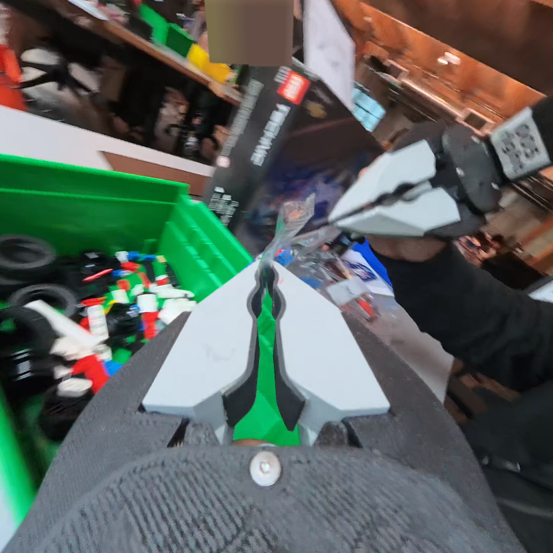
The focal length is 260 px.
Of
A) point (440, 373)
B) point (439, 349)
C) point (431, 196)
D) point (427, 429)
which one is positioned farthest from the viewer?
point (439, 349)

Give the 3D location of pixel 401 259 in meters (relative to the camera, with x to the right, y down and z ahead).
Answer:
(0.139, -0.018, 0.298)

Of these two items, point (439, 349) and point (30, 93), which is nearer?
point (439, 349)

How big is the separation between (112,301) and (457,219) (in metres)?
0.308

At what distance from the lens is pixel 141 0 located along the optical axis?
200.7 centimetres

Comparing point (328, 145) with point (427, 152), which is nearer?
point (427, 152)

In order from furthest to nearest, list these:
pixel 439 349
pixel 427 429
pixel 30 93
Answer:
1. pixel 30 93
2. pixel 439 349
3. pixel 427 429

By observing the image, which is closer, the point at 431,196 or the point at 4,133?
the point at 431,196

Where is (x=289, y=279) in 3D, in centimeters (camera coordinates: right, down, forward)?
(0.5, 0.1, 11.4)

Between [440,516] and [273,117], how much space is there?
0.970ft

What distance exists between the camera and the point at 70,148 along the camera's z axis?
410 mm

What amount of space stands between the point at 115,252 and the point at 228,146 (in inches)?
6.99

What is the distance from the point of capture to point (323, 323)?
0.297 feet

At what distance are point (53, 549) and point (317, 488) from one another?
43 millimetres

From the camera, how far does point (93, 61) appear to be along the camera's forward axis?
167.5cm

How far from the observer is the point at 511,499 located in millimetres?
329

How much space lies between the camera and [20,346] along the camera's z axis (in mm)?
175

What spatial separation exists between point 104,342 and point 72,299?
0.047m

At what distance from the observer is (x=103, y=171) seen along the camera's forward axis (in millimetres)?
238

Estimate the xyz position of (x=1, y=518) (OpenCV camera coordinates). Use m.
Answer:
(-0.153, 0.135, 0.132)

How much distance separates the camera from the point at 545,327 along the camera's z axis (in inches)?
14.15

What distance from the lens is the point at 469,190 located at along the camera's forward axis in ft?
0.653

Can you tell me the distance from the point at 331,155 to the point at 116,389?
1.249 ft
